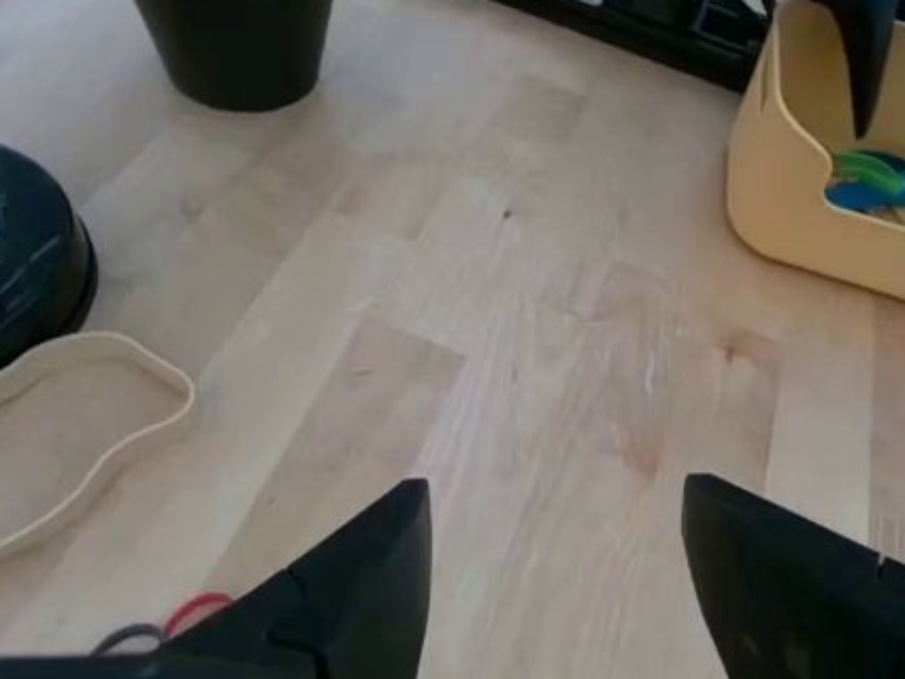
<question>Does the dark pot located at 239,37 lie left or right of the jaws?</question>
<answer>left</answer>
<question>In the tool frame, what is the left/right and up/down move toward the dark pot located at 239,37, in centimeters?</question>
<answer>left by 12.8 cm and up by 9.6 cm</answer>
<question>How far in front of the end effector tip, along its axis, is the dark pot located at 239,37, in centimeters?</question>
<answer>26.0 cm</answer>
